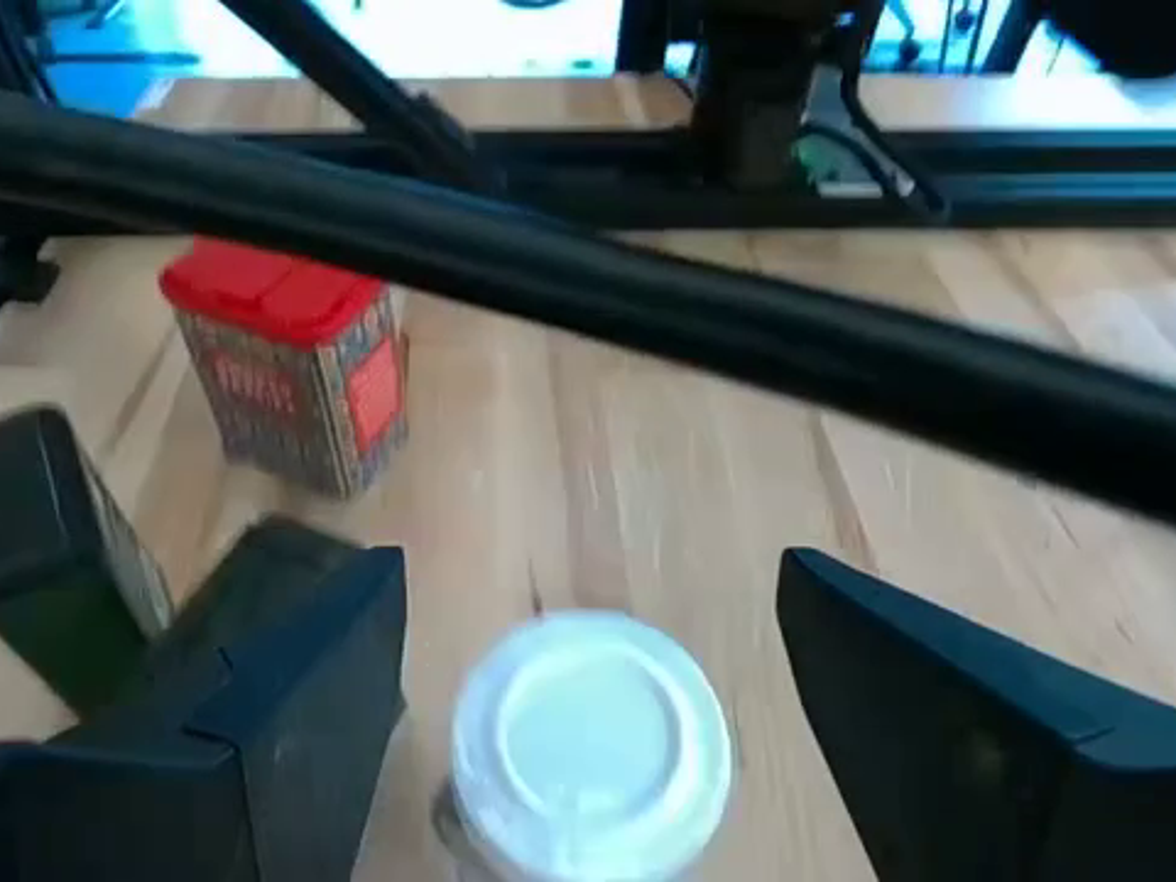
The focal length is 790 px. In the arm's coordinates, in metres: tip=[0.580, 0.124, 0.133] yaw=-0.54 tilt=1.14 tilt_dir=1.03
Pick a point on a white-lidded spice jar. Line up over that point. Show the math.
White-lidded spice jar: at (594, 721)
Where the gripper would land: (586, 668)
Offset right in the picture ~ 0.002 m
Offset up in the picture ~ -0.008 m
Picture right, in the arm's axes = (cos(yaw), sin(yaw)) = (cos(-0.54), sin(-0.54)) = (0.858, -0.514)
Picture up, in the arm's axes = (-sin(yaw), cos(yaw)) = (0.514, 0.858)
Move = offset right * picture right + offset up * picture up = 0.002 * (0.858, -0.514) + (-0.008) * (0.514, 0.858) = (-0.002, -0.008) m
Target = tip + move = (0.580, 0.124) + (-0.002, -0.008) = (0.578, 0.116) m
Length of the move = sqrt((-0.002)**2 + (-0.008)**2) = 0.008 m
Lined up before moving (within 0.02 m)? 0.008 < 0.02, so yes
